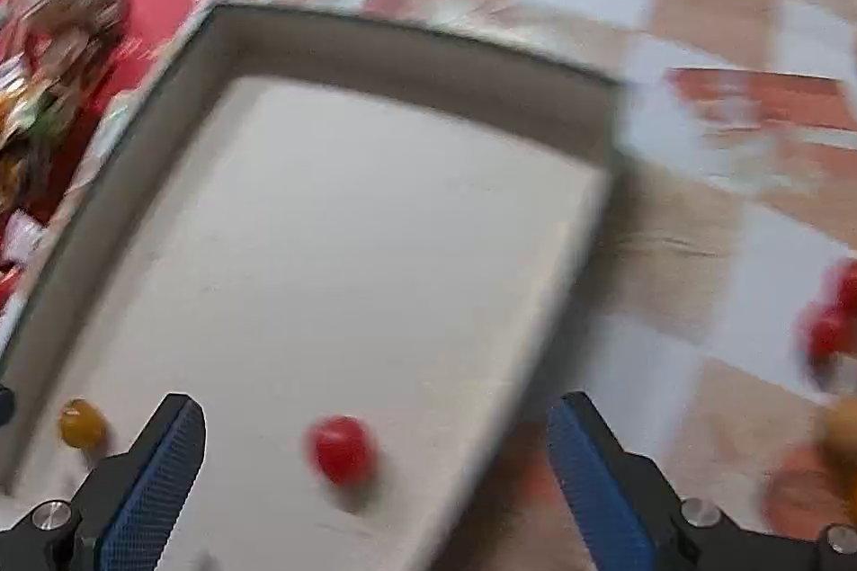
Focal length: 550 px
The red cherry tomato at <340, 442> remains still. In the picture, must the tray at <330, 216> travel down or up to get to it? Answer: down
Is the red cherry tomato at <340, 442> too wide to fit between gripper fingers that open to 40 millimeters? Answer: no
